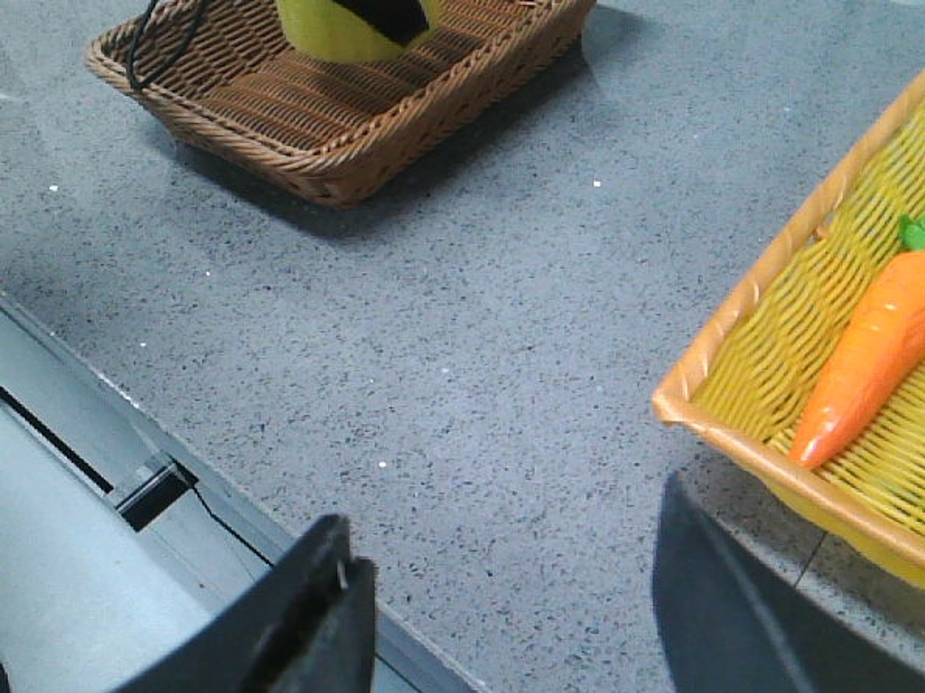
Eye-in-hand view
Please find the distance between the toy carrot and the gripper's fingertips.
30.5 cm
